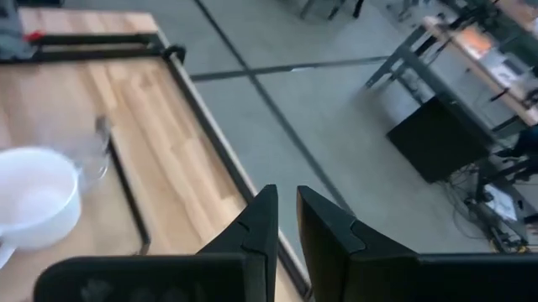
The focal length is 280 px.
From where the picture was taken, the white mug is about 30 cm away.
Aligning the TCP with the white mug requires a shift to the left.
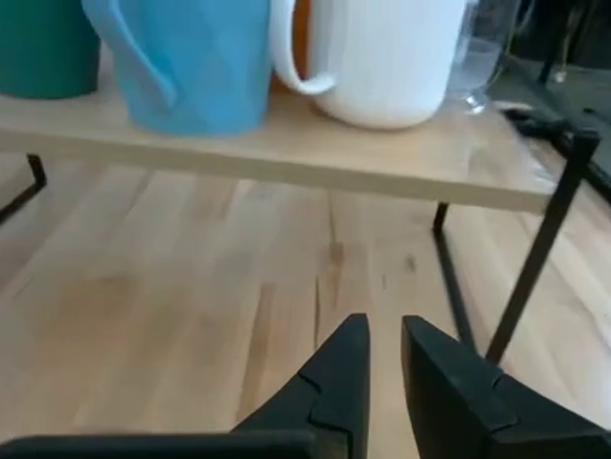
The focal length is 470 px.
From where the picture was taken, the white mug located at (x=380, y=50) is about 23 cm away.
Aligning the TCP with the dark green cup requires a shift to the left.
